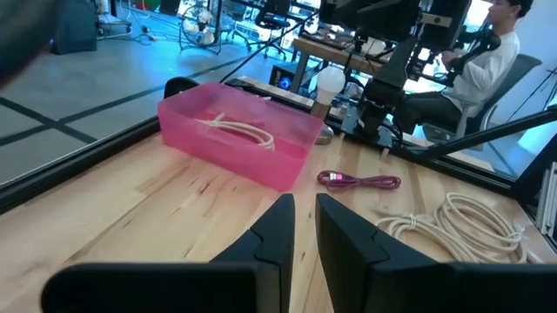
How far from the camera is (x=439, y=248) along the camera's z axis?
1.404ft

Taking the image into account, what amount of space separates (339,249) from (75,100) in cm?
268.2

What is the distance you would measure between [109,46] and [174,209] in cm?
383.8

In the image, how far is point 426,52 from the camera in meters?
0.342

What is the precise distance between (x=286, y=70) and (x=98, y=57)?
2.106 meters

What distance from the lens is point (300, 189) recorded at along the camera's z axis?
466mm

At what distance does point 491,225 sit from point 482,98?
5.408 ft

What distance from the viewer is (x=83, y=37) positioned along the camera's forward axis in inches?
118.16

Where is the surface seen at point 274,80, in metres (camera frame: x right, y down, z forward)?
(-0.052, -0.711, 2.538)

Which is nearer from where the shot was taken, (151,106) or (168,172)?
(168,172)

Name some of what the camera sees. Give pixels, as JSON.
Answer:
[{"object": "pink bin", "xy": [239, 138]}, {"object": "seated person", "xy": [493, 55]}]

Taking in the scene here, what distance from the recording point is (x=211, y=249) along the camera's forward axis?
326mm

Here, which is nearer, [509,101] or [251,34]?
[509,101]

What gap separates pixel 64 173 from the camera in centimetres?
35.6

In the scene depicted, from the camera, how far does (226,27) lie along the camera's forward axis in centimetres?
448.1

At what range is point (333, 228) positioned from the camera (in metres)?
0.081

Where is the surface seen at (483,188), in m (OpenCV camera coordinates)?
(0.469, 0.067, 0.645)

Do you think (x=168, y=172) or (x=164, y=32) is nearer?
(x=168, y=172)
